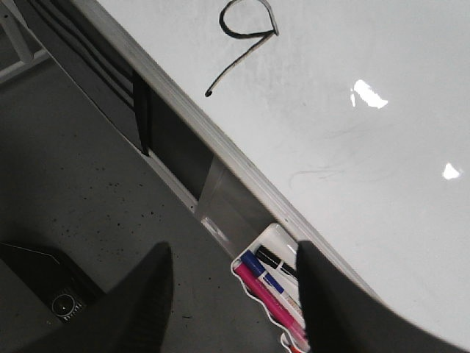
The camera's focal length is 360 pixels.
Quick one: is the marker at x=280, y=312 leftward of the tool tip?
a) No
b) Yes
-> a
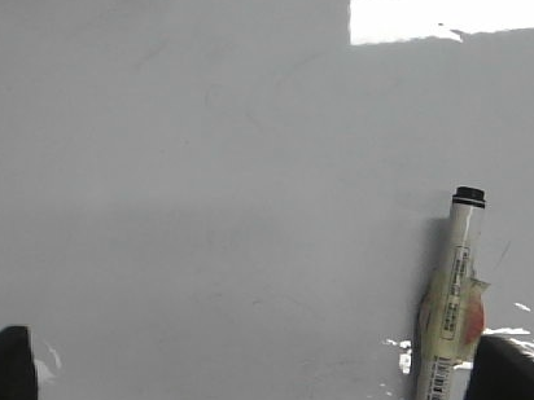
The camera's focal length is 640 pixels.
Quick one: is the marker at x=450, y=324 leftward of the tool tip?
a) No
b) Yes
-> a
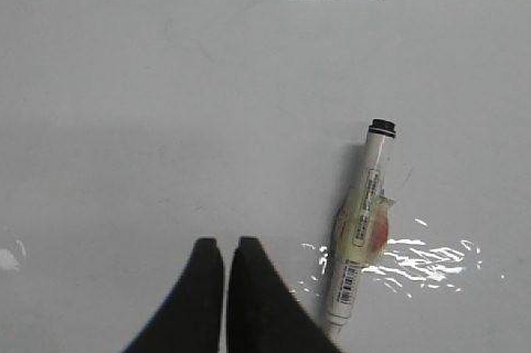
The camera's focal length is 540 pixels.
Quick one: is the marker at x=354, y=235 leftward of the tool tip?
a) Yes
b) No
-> b
